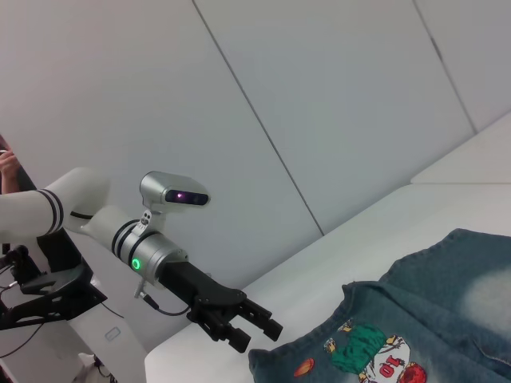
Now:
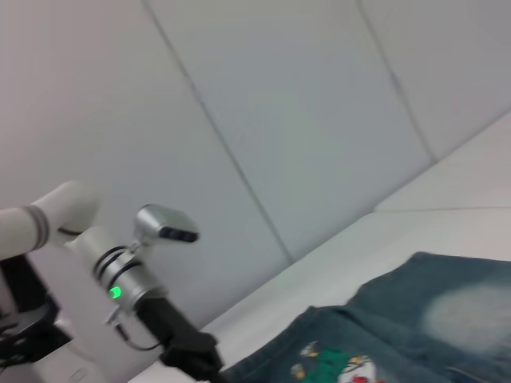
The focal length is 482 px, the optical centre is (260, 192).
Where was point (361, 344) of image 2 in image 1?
[396, 324]
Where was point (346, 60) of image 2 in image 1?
[386, 23]
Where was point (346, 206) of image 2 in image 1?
[381, 177]
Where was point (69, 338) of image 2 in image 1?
[103, 298]
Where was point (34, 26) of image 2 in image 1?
out of view
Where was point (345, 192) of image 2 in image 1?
[380, 163]
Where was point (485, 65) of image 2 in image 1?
out of view
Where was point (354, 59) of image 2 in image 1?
[395, 22]
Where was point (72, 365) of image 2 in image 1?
[106, 323]
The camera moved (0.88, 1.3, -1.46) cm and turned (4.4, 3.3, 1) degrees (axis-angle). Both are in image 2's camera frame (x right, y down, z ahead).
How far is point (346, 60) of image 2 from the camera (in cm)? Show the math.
In image 1: (386, 23)
Lens distortion: small
Without the rotation = (386, 23) rotated by (-4.4, -3.3, -1) degrees = (352, 64)
Parallax in x = 352 − 346 = 6 px, too small to triangulate
Depth by eye ≈ 99.7 cm
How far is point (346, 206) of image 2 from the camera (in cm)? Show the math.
In image 1: (381, 177)
Lens distortion: small
Without the rotation = (381, 177) rotated by (-4.4, -3.3, -1) degrees = (352, 212)
Parallax in x = 352 − 346 = 6 px, too small to triangulate
Depth by eye ≈ 101.7 cm
